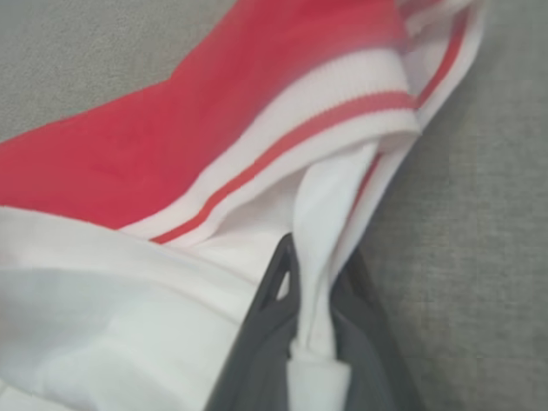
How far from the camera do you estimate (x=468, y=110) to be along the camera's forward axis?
111mm

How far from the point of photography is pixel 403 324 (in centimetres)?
9.7

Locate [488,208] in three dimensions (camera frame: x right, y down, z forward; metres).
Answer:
(0.050, 0.001, 0.096)

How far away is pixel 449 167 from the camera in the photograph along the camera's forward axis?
106mm

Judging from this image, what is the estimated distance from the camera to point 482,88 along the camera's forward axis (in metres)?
0.112

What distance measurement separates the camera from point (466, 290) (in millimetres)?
92

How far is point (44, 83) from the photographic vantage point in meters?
0.249

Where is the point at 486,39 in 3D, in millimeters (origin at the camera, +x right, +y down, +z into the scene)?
(61, -48, 118)

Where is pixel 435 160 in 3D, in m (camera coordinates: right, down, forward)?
(0.042, -0.012, 0.110)

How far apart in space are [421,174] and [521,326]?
0.044m

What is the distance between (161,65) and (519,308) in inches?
6.67

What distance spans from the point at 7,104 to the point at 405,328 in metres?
0.262

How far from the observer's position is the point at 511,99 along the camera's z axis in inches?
4.13

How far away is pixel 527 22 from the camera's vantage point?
11.3 cm

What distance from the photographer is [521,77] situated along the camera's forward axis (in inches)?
4.18
